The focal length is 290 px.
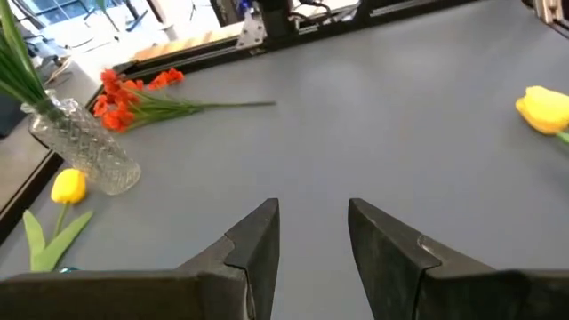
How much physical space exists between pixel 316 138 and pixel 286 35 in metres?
0.259

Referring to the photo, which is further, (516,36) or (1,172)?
(1,172)

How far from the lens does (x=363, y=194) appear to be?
274mm

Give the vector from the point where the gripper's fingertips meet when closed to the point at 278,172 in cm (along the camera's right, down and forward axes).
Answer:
(-2.0, -0.9, 21.1)

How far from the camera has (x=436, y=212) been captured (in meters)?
0.243

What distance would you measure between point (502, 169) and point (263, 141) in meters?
0.249

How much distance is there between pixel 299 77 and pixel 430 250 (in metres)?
0.404

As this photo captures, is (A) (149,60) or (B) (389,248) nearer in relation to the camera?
(B) (389,248)

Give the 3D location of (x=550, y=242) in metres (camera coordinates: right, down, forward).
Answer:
(0.191, 0.058, 0.206)

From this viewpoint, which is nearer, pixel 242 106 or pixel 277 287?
pixel 277 287

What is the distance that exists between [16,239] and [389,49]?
0.565m

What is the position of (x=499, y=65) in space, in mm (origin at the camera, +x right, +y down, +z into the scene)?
(258, -118, 346)

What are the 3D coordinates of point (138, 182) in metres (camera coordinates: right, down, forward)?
(-0.193, 0.026, 0.371)

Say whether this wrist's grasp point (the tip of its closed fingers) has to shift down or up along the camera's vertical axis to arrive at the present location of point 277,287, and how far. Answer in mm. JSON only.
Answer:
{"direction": "down", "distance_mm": 83}

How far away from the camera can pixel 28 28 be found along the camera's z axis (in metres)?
3.628

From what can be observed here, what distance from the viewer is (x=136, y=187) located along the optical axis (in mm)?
366

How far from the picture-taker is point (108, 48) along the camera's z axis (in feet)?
11.166

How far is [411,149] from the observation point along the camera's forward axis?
0.294 m

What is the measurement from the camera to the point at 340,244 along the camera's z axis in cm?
24.6

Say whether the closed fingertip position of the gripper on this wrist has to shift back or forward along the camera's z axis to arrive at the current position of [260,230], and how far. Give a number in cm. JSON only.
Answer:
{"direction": "back", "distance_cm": 3.2}

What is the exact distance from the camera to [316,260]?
9.53 inches

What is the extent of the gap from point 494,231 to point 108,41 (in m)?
4.390

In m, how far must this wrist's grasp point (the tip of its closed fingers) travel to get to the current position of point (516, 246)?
0.193

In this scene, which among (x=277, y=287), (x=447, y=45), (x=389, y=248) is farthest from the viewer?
(x=447, y=45)

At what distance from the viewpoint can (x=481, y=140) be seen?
0.281m

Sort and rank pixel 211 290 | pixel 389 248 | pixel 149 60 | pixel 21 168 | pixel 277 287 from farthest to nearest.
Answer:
pixel 149 60
pixel 21 168
pixel 277 287
pixel 389 248
pixel 211 290

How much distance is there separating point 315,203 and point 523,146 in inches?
7.89
